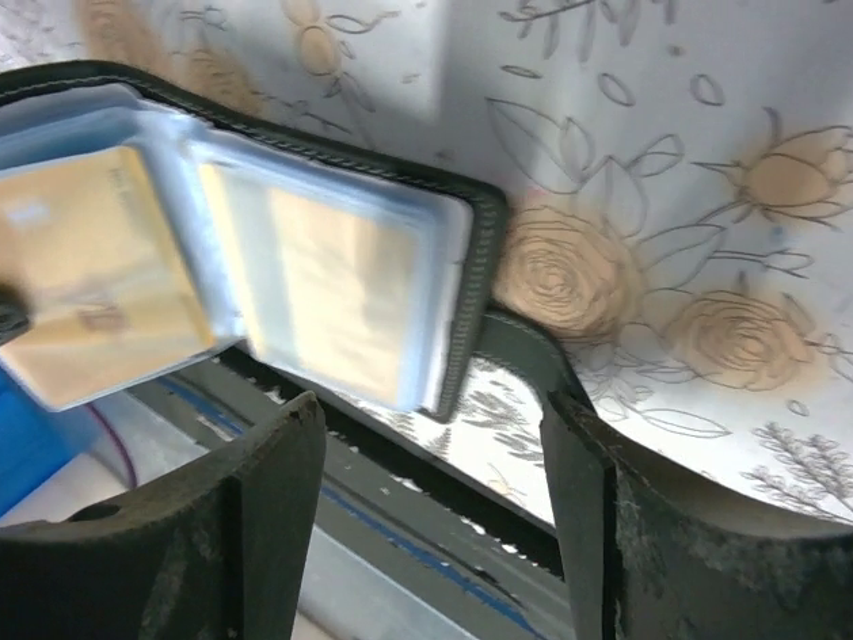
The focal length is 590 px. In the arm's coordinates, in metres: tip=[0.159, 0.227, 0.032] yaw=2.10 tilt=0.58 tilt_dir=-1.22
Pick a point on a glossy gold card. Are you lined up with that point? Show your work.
Glossy gold card: at (52, 233)
Where the gripper would land: (483, 341)
Offset right in the image ≈ -0.088 m
Offset up in the image ≈ 0.038 m
Image right, in the arm's axes = (cos(yaw), sin(yaw)) = (cos(2.10), sin(2.10)) = (-0.505, 0.863)
Image up, in the arm's axes = (-sin(yaw), cos(yaw)) = (-0.863, -0.505)
Move = offset right * image right + offset up * image up = -0.088 * (-0.505, 0.863) + 0.038 * (-0.863, -0.505) = (0.012, -0.095) m
Target = tip + move = (0.159, 0.227) + (0.012, -0.095) = (0.171, 0.132) m
Distance to move = sqrt(0.012^2 + (-0.095)^2) = 0.096 m
Lined up (within 0.02 m)? 0.096 >= 0.02, so no
